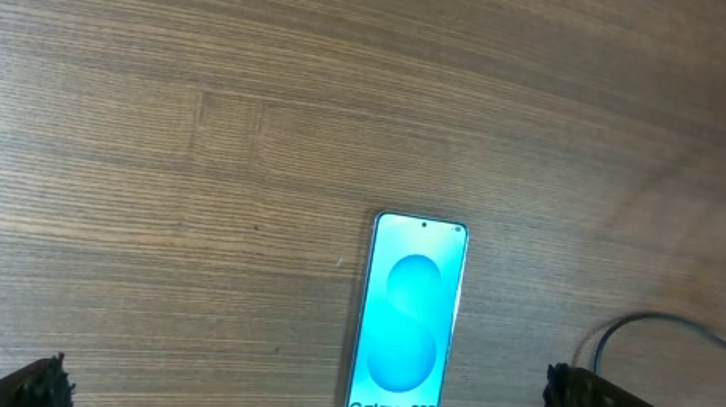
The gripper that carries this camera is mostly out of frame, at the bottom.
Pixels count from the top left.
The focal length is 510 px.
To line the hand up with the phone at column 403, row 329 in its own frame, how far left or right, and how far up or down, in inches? Go 2.3 in right and 5.9 in down.
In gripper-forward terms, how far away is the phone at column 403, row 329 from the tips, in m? 0.203 m or so.
